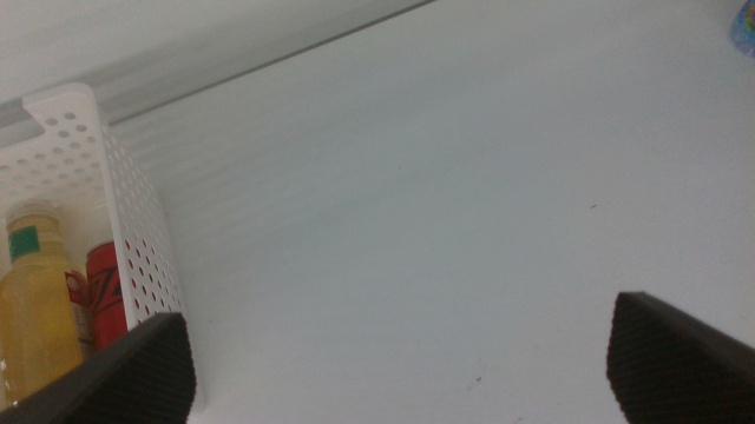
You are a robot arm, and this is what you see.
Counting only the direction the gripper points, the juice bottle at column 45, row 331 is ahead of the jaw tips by 24.5 centimeters.
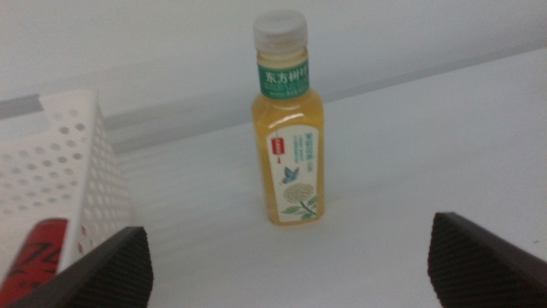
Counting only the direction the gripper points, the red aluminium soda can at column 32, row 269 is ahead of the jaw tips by 13.4 centimeters.
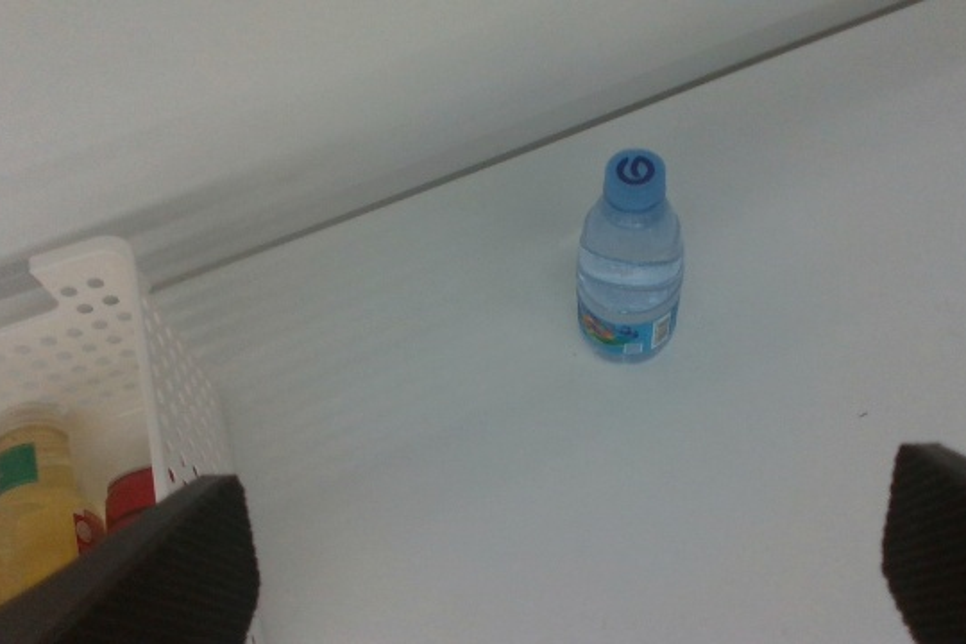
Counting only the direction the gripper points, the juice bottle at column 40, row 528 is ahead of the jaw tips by 28.0 centimeters.
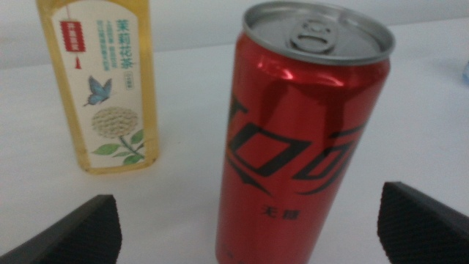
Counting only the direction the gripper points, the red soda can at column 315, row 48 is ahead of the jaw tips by 1.1 centimeters.
